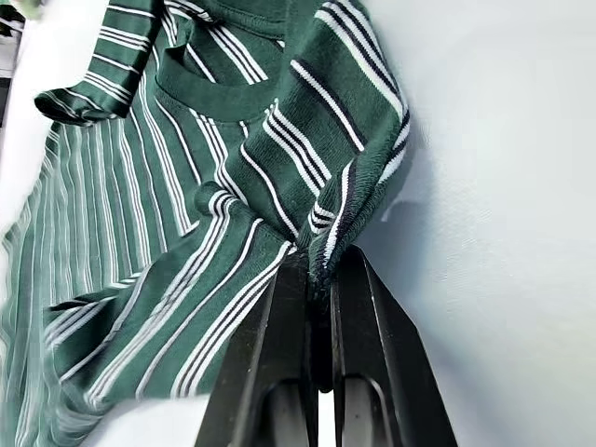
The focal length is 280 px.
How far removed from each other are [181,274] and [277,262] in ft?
0.208

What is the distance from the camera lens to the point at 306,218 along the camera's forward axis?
0.111 m

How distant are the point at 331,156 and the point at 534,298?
0.079 meters

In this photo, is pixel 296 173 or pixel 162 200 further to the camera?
pixel 162 200

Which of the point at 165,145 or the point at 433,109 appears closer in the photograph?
the point at 433,109

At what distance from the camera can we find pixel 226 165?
5.47 inches

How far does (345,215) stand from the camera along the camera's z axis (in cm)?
7.8

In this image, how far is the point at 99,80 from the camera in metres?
0.249

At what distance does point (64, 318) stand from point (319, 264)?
0.558ft

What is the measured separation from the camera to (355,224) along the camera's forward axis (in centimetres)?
7.9

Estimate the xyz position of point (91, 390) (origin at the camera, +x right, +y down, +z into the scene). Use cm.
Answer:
(-11.8, 8.2, 15.2)

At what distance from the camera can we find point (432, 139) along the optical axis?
0.102 metres

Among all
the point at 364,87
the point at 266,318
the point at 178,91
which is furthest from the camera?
the point at 178,91

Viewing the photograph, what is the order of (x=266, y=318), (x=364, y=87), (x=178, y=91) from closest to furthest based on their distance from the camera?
1. (x=266, y=318)
2. (x=364, y=87)
3. (x=178, y=91)

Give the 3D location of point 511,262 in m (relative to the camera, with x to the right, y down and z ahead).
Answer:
(0.062, 0.007, 0.086)

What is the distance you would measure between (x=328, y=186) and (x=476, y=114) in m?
0.056

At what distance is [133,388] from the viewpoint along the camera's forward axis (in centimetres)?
13.8

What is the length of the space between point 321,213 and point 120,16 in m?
0.301

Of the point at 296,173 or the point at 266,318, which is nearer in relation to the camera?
the point at 266,318

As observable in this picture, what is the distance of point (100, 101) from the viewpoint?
243mm

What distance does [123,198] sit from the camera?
217mm

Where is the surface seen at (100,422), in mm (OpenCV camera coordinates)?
(-135, 119, 182)

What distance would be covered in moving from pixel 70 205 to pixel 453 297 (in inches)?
13.38
